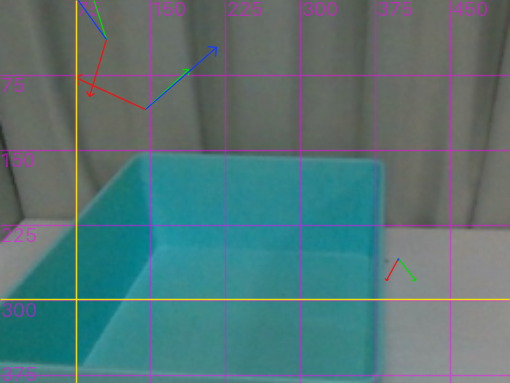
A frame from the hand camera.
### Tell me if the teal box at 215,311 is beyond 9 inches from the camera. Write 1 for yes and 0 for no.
1

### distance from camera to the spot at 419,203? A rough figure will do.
26 inches.

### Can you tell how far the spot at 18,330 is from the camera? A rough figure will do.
The spot at 18,330 sits about 16 inches away.

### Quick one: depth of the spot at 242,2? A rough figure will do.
The depth is 23 inches.

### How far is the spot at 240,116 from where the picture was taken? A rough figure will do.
It's about 25 inches away.

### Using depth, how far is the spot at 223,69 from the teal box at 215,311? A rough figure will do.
Best guess: 9 inches.

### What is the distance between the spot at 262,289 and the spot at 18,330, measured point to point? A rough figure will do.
Approximately 10 inches.

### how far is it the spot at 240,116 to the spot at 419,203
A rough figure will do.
It comes to 8 inches.

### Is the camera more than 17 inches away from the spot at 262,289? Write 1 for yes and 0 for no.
1

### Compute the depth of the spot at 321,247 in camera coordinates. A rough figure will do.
Roughly 25 inches.

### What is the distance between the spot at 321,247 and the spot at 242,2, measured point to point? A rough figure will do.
Around 9 inches.

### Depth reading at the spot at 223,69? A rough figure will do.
Roughly 25 inches.

